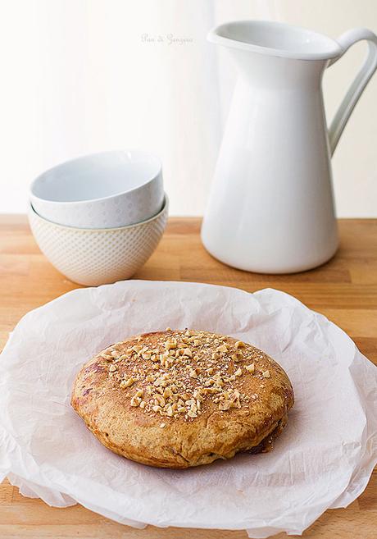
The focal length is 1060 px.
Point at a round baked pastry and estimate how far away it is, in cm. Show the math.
Pixel: (183, 397)
Endpoints: (73, 395), (292, 400)
Size in pixels = sqrt((292 - 73)^2 + (400 - 395)^2) = 219 px
Actual size ≈ 20.0 cm
Distance from the camera = focal length * actual size / size in pixels = 1060 * 20.0 / 219 = 96.8 cm
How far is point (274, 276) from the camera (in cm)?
123.1
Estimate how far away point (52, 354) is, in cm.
105.9
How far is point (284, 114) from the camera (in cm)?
115.5
